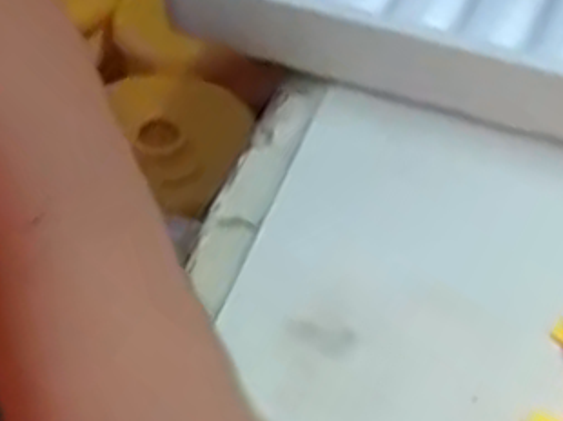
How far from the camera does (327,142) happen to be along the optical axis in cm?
48.2

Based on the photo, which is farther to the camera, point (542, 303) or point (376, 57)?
point (376, 57)

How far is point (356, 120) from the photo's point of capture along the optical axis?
19.27 inches

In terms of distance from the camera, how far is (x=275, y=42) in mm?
499

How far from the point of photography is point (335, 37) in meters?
0.481

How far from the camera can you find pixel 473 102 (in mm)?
470

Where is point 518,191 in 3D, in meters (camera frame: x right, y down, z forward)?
(0.094, -0.007, 0.457)

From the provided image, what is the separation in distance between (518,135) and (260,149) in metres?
0.108

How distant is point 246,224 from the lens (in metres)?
0.458

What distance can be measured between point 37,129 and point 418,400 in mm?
164

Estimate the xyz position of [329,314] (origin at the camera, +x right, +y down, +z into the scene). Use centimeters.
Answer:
(1.8, 3.8, 42.8)

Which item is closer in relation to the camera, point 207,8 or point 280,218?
point 280,218

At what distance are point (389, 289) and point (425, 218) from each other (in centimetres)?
3.6

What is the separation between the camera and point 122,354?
26.5 cm

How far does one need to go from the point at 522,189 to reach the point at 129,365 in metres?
0.237

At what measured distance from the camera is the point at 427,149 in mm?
474

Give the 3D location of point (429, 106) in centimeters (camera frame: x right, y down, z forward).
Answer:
(6.2, -4.3, 48.2)

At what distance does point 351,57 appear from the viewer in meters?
0.485

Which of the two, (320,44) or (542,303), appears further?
(320,44)

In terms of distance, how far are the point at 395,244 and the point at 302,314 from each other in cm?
4.7

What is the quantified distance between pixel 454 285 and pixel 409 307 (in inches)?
0.77
